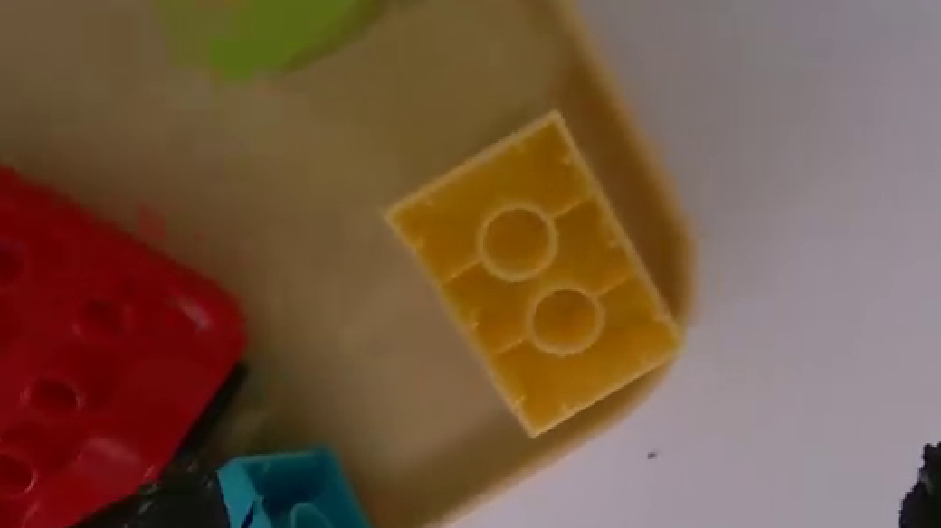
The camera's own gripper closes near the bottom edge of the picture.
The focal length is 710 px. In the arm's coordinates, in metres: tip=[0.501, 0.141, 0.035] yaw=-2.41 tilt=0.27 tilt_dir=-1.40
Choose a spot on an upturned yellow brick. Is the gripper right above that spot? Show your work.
Upturned yellow brick: pixel (538, 282)
Going straight down, the gripper lands at: (534, 400)
Offset right in the image ≈ 0.001 m
Offset up in the image ≈ 0.022 m
Image right, in the arm's axes = (cos(yaw), sin(yaw)) = (cos(-2.41), sin(-2.41)) = (-0.744, -0.668)
Image up, in the arm's axes = (-sin(yaw), cos(yaw)) = (0.668, -0.744)
Move = offset right × image right + offset up × image up = 0.001 × (-0.744, -0.668) + 0.022 × (0.668, -0.744) = (0.014, -0.017) m
New position = tip + move = (0.501, 0.141) + (0.014, -0.017) = (0.515, 0.124) m
Length of the move = √(0.014² + (-0.017)²) = 0.022 m
Lined up (within 0.02 m)? 0.022 ≥ 0.02, so no
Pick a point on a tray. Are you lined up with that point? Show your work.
Tray: pixel (554, 6)
Going straight down, the gripper lands at: (534, 400)
Offset right in the image ≈ 0.006 m
Offset up in the image ≈ 0.070 m
Image right, in the arm's axes = (cos(yaw), sin(yaw)) = (cos(-2.41), sin(-2.41)) = (-0.744, -0.668)
Image up, in the arm's axes = (-sin(yaw), cos(yaw)) = (0.668, -0.744)
Move = offset right × image right + offset up × image up = 0.006 × (-0.744, -0.668) + 0.070 × (0.668, -0.744) = (0.042, -0.056) m
New position = tip + move = (0.501, 0.141) + (0.042, -0.056) = (0.543, 0.085) m
Length of the move = √(0.042² + (-0.056)²) = 0.070 m
Lined up (within 0.02 m)? 0.070 ≥ 0.02, so no
